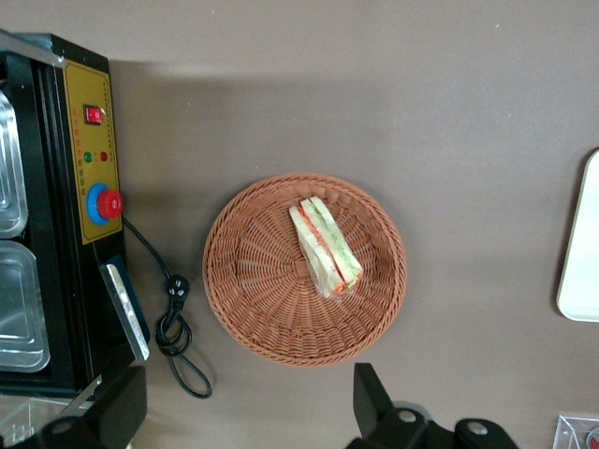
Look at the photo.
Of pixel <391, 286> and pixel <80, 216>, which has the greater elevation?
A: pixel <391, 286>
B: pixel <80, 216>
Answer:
B: pixel <80, 216>
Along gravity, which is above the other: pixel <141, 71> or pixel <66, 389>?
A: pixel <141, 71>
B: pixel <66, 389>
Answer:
B: pixel <66, 389>
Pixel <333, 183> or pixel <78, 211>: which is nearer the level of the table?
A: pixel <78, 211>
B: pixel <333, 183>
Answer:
B: pixel <333, 183>
